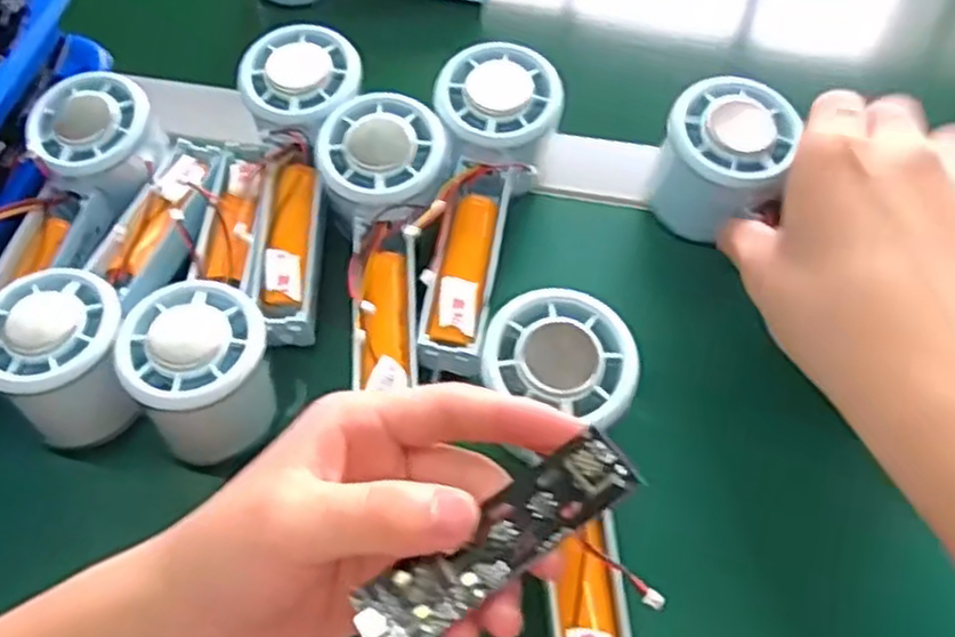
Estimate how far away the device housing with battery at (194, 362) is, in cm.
37.4
